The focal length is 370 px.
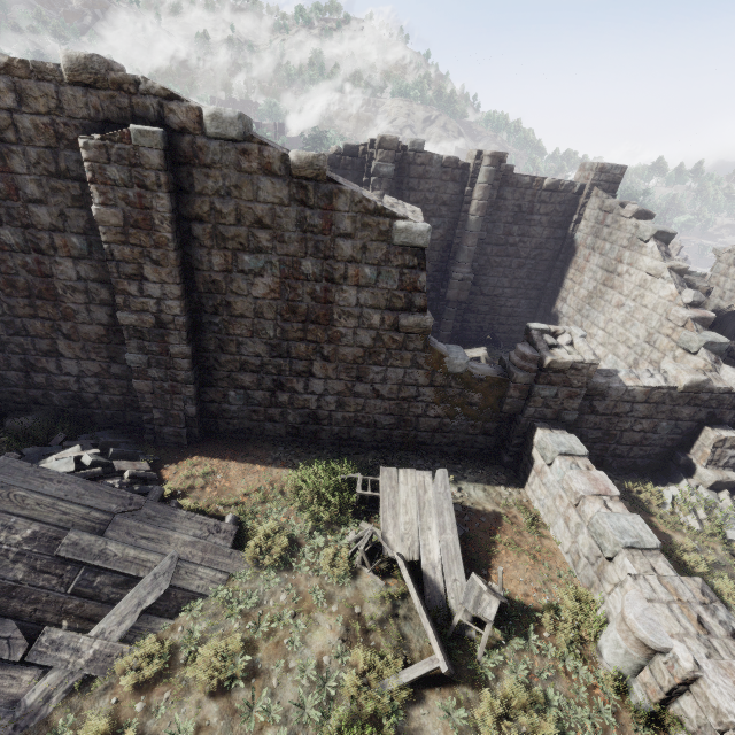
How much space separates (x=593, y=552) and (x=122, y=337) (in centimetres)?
1063

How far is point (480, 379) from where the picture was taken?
9102 mm

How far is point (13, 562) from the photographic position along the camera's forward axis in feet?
17.4

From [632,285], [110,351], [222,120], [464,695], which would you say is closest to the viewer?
[464,695]

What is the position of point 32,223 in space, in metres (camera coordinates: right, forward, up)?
(-6.34, 6.96, 2.73)

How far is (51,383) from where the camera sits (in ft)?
28.8

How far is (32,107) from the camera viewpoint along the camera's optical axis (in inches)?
239

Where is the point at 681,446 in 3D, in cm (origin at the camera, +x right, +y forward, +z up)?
(888, 1039, -222)

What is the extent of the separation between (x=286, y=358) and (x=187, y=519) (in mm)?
3800

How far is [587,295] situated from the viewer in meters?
15.0

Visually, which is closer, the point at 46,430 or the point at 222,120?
the point at 222,120

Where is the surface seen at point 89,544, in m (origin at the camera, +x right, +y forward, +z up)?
(-4.32, 5.70, -2.75)

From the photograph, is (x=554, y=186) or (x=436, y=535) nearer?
(x=436, y=535)

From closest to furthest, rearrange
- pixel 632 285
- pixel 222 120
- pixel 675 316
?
pixel 222 120 < pixel 675 316 < pixel 632 285

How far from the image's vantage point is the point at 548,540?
803cm

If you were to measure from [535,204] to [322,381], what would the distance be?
13096 millimetres

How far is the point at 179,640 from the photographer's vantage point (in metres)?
5.46

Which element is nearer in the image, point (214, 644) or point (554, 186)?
point (214, 644)

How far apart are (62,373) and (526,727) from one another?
36.4ft

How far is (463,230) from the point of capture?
52.5 feet

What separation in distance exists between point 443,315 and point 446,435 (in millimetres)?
9153

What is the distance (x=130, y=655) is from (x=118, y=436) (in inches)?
213

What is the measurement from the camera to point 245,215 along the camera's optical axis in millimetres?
7035
